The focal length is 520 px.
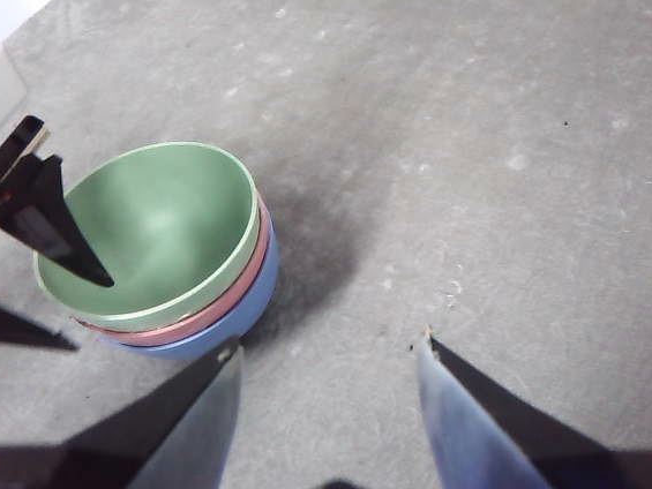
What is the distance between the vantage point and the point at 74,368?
429 millimetres

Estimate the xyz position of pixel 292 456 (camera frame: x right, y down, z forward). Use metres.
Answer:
(-0.022, 0.143, 0.350)

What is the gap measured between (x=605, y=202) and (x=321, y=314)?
0.23 meters

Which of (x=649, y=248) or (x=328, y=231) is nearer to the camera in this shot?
(x=649, y=248)

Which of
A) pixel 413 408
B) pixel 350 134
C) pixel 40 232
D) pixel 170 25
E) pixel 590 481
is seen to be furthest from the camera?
pixel 170 25

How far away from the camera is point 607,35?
1.599 ft

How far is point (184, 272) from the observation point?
16.62 inches

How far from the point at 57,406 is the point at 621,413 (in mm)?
403

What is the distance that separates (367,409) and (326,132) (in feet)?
0.91

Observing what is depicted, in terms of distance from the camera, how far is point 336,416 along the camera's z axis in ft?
1.17

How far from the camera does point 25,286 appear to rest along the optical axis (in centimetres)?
49.4

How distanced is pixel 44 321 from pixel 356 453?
30.4cm

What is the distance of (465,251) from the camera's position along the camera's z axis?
1.314ft

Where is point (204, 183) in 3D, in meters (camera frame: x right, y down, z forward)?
(-0.093, -0.047, 0.400)

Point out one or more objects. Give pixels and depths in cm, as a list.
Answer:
- green bowl (173, 219): 42.3 cm

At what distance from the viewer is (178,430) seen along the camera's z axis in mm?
85

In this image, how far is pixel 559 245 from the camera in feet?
1.26
